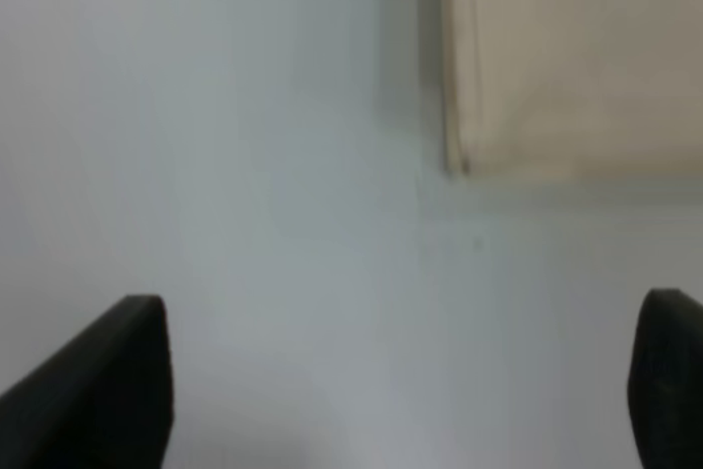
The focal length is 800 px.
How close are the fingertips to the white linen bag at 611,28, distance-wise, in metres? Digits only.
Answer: 0.289
